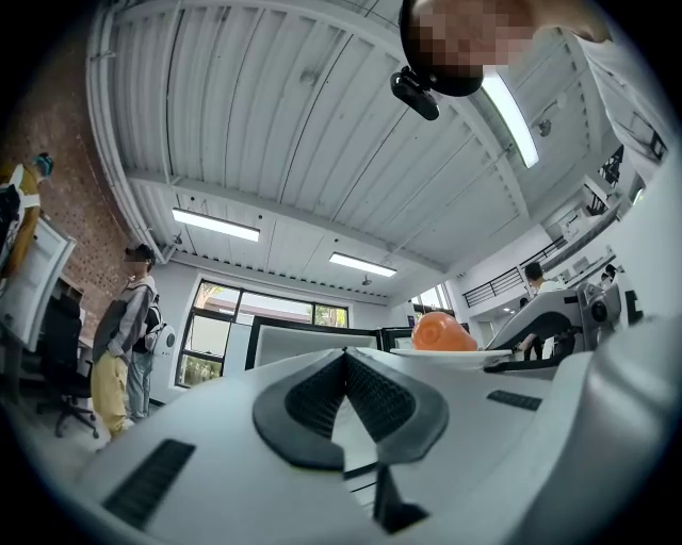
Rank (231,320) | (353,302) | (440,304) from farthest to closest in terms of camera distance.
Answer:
(440,304) → (353,302) → (231,320)

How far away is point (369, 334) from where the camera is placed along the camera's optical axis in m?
0.53

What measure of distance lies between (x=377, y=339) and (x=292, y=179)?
179.2cm

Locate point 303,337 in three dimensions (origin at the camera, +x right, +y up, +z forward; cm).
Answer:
(-11.3, -19.2, 44.0)

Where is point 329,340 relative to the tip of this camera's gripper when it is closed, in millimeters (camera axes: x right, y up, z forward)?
(-47, -158, 364)

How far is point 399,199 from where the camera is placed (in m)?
1.87

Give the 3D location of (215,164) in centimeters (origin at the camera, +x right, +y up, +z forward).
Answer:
(-140.0, 119.4, 130.8)

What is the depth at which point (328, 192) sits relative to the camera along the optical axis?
69.89 inches

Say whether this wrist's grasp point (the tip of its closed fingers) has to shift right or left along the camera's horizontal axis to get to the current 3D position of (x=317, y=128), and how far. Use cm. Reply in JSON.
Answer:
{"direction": "left", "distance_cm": 24.0}

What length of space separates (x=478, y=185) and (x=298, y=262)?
3.11 metres

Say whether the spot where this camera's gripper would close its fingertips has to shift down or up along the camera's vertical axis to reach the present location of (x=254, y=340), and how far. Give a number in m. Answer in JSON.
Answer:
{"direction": "down", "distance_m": 0.121}

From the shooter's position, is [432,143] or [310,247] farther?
[310,247]

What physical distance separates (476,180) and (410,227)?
3.679ft

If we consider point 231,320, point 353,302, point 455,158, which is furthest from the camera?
point 353,302

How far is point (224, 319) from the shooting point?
2855 millimetres

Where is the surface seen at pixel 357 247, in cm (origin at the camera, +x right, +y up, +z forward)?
(25.3, 40.7, 264.4)

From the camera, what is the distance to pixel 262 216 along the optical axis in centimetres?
201.5

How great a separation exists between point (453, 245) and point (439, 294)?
519.6 cm

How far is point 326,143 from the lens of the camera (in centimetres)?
130.0

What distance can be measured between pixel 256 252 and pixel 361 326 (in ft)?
9.78

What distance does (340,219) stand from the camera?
2140 millimetres

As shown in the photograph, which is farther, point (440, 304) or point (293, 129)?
point (440, 304)

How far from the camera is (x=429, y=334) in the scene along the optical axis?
129mm

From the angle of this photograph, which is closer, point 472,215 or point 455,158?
point 455,158

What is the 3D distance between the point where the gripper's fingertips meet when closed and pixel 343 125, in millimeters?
1744

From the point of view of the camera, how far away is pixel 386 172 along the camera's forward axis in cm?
157.8

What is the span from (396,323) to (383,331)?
14.865 feet
